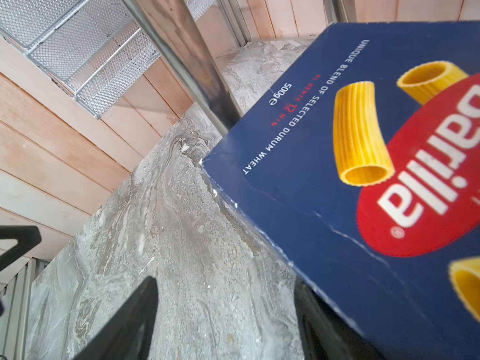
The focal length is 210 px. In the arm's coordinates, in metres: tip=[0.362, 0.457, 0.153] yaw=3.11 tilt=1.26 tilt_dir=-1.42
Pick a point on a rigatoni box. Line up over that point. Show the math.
Rigatoni box: at (363, 176)
Spot straight below the gripper: (300, 327)
Error right in the picture: about 0.068 m
Error up in the picture: about 0.029 m
Picture right, in the arm's axes = (cos(yaw), sin(yaw)) = (cos(3.11), sin(3.11)) = (-1.000, 0.032)
Picture up, in the arm's axes = (-sin(yaw), cos(yaw)) = (-0.032, -1.000)
Move = error right * picture right + error up * picture up = 0.068 * (-1.000, 0.032) + 0.029 * (-0.032, -1.000) = (-0.069, -0.027) m
Goal = tip + move = (0.362, 0.457) + (-0.069, -0.027) = (0.293, 0.430) m
Length of the move = sqrt((-0.069)^2 + (-0.027)^2) = 0.074 m
Lined up already (within 0.02 m)? 0.074 >= 0.02, so no
